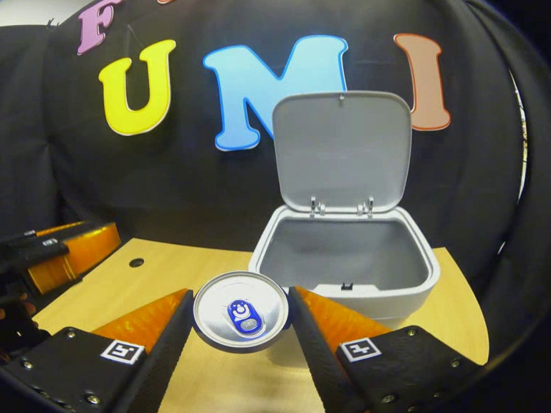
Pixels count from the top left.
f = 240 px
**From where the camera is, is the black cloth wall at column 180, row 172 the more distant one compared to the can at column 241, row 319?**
Yes.

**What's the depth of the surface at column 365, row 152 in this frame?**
Maybe 0.282 m.

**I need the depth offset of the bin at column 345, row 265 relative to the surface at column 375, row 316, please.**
Depth difference is 0.219 m.

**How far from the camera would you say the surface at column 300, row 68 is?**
It's about 0.416 m away.

